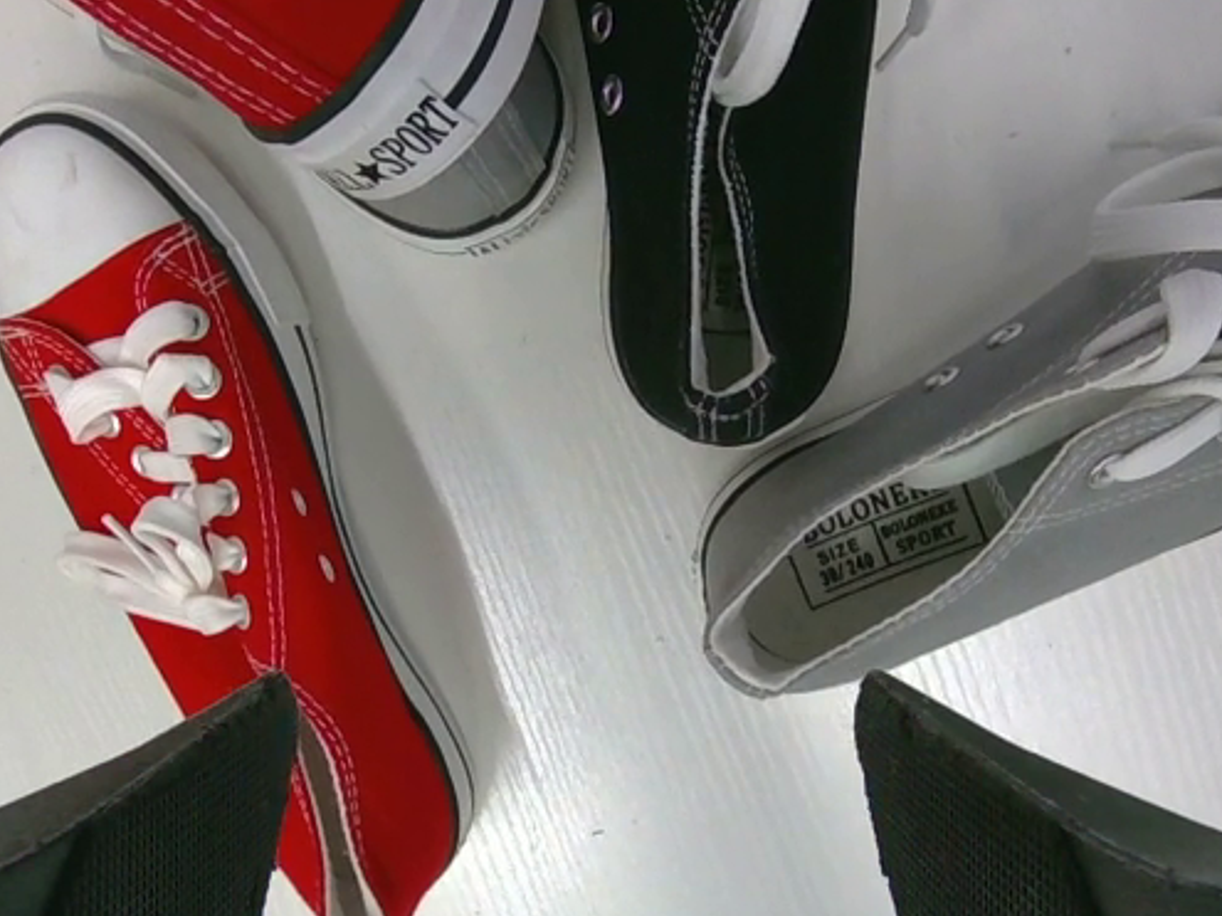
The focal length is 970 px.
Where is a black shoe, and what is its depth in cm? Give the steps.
Pixel: (731, 159)
Opposite edges: (608, 203), (852, 203)
Apparent size = 852 − 608 = 244 px
True size ≈ 5.9 cm
Distance from the camera = focal length × true size ÷ apparent size = 970 × 5.9 ÷ 244 = 23.5 cm
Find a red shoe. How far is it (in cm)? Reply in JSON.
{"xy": [146, 302], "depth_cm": 25.3}
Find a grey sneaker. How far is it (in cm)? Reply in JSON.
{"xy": [1188, 383], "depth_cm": 19.2}
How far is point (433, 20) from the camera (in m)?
0.166
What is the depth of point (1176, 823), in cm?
8.6
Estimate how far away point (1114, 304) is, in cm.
21.2
